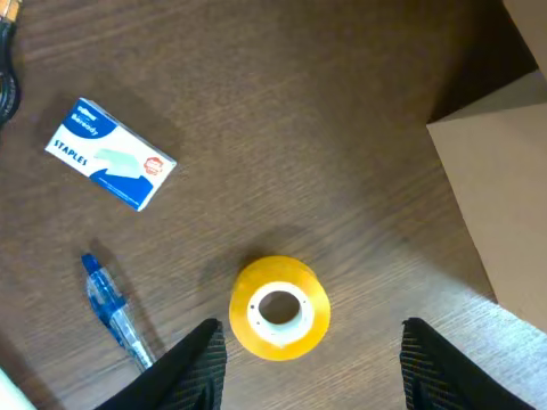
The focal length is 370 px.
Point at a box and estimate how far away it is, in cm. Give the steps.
Pixel: (95, 144)
Opposite edges: (63, 121), (159, 186)
Apparent size = sqrt((159 - 63)^2 + (186 - 121)^2) = 116 px
Actual size ≈ 5.3 cm
Depth = focal length * actual size / apparent size = 370 * 5.3 / 116 = 16.9 cm
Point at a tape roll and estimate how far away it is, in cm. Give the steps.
Pixel: (279, 342)
Opposite edges: (279, 256), (279, 360)
Apparent size = 360 - 256 = 104 px
Actual size ≈ 5.7 cm
Depth = focal length * actual size / apparent size = 370 * 5.7 / 104 = 20.3 cm
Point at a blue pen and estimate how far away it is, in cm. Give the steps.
Pixel: (107, 301)
Opposite edges: (101, 321), (126, 305)
Apparent size = sqrt((126 - 101)^2 + (321 - 305)^2) = 30 px
Actual size ≈ 1.5 cm
Depth = focal length * actual size / apparent size = 370 * 1.5 / 30 = 18.5 cm
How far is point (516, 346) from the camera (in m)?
0.256
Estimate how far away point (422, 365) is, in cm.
7.9
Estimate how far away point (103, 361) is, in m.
0.205
